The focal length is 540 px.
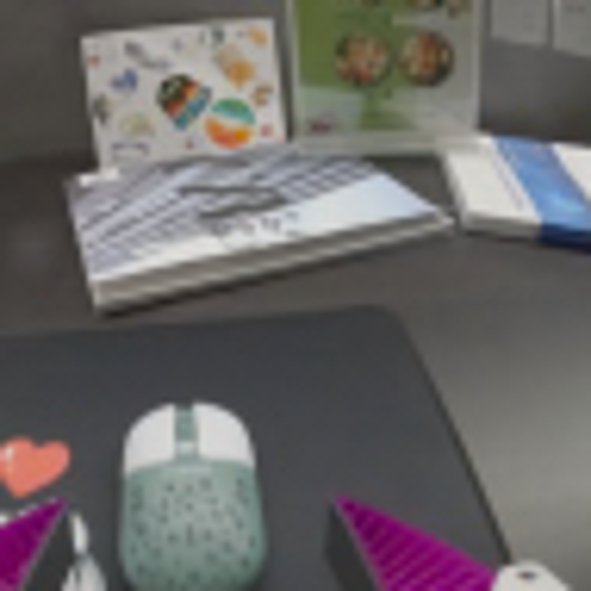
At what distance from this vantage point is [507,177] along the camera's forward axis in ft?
1.730

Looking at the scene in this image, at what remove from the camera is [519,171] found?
0.543 m

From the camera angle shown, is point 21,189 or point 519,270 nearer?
point 519,270

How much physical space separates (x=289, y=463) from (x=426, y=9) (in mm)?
470

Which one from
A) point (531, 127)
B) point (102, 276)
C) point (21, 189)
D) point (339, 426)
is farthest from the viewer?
point (531, 127)

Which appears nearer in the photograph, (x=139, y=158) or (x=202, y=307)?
(x=202, y=307)

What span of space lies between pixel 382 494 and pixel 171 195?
1.101 feet

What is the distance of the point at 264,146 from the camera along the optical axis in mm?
594

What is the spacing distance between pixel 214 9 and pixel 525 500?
546 millimetres

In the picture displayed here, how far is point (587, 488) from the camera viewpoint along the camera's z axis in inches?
9.90

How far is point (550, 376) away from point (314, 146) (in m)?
0.359

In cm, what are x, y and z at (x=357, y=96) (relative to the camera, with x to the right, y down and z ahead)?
(7.2, -20.8, 54.8)

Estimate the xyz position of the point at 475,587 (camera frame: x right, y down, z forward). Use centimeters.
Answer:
(4.2, 6.2, 10.1)

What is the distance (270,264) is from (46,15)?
1.301ft

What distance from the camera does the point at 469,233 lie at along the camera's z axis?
1.555 ft

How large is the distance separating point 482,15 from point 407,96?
17.1cm

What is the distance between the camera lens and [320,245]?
412mm

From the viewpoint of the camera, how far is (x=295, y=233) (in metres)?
0.414

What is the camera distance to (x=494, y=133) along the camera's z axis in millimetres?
670

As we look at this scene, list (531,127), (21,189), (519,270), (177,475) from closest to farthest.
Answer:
(177,475)
(519,270)
(21,189)
(531,127)

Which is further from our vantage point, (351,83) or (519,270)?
(351,83)

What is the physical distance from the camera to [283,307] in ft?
1.214

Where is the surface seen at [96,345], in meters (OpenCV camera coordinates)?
(-0.122, 0.031, 0.321)
